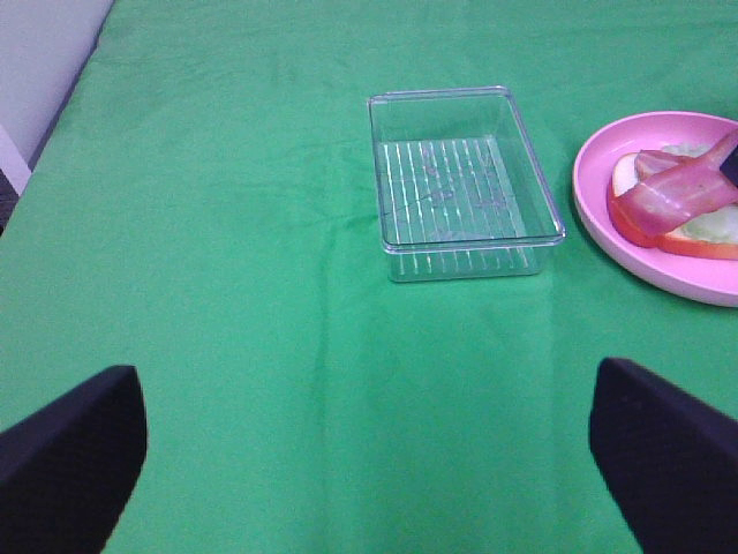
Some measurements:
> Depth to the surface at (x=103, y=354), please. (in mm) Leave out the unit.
412
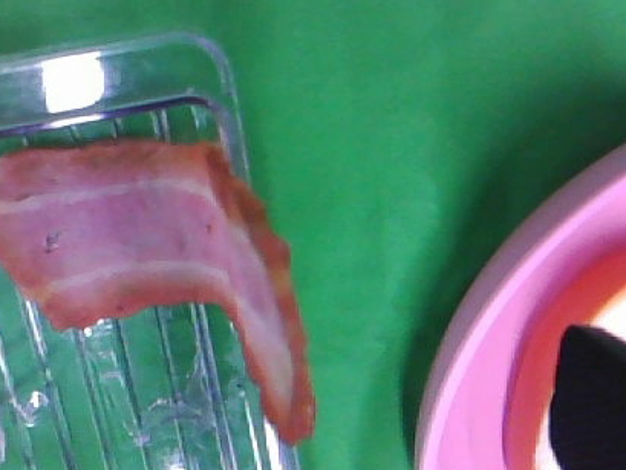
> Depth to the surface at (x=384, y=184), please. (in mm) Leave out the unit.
209
